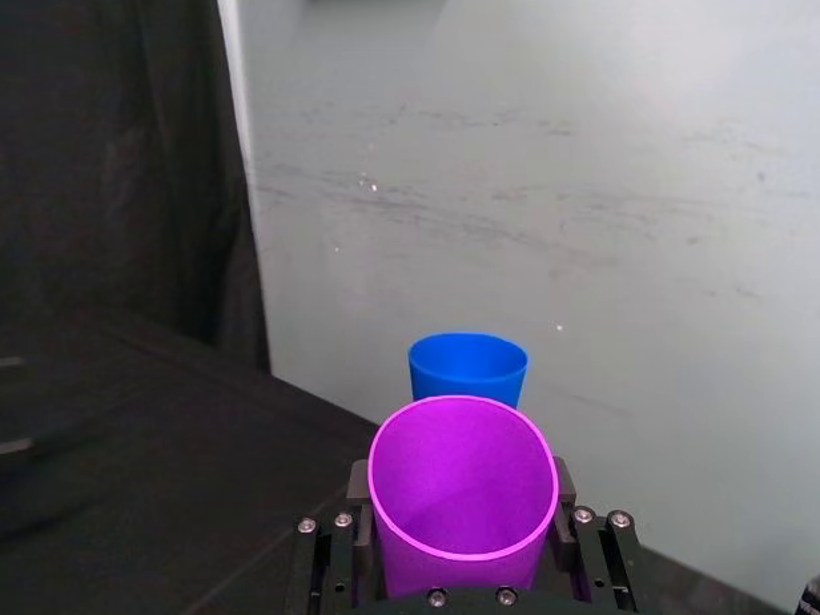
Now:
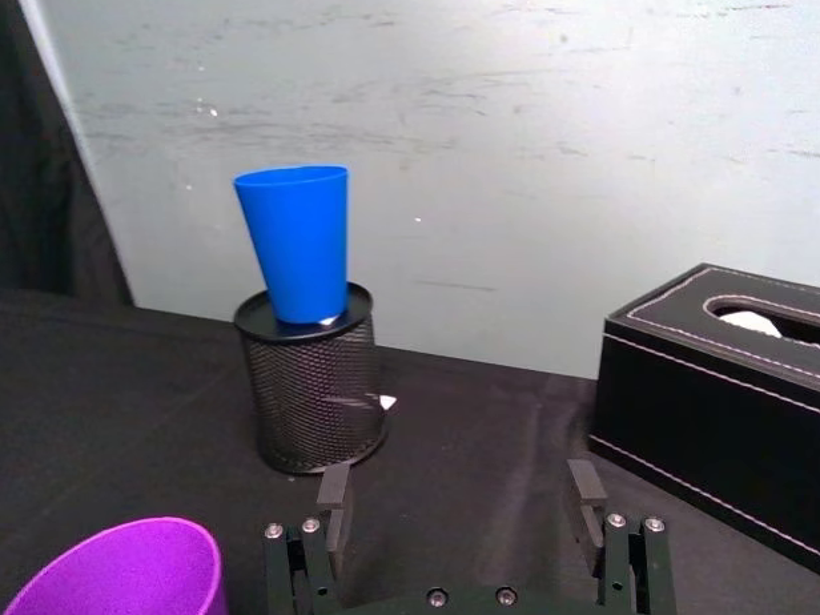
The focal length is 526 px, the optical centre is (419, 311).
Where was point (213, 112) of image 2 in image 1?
[373, 187]
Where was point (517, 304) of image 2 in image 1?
[655, 438]
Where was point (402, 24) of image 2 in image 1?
[579, 136]
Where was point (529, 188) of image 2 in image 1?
[691, 322]
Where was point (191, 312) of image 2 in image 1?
[316, 362]
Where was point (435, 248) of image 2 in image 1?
[573, 360]
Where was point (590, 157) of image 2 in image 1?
[772, 305]
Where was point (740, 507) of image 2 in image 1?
out of view
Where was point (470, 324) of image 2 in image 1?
[597, 444]
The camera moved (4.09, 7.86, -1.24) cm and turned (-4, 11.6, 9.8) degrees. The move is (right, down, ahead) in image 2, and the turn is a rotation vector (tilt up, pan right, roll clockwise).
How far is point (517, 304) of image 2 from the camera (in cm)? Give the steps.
In image 1: (655, 438)
Lens distortion: small
Corrected for the turn = (655, 438) rotated by (4, -11.6, -9.8) degrees = (548, 363)
Disparity in y = 363 - 304 = 59 px
Pixels from centre = 363 - 311 = 52 px
Depth = (focal length * move down - pixels from centre * move ahead) / disparity = (526 * 7.86 - 52 * (-1.24)) / 59 = (4134.36 - (-64.48)) / 59 = 4198.84 / 59 = 71.2 cm
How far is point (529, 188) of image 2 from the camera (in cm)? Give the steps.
In image 1: (691, 322)
Lens distortion: small
Corrected for the turn = (691, 322) rotated by (4, -11.6, -9.8) degrees = (564, 251)
Disparity in y = 251 - 188 = 63 px
Pixels from centre = 251 - 311 = -60 px
Depth = (focal length * move down - pixels from centre * move ahead) / disparity = (526 * 7.86 - (-60) * (-1.24)) / 63 = (4134.36 - 74.4) / 63 = 4059.96 / 63 = 64.4 cm
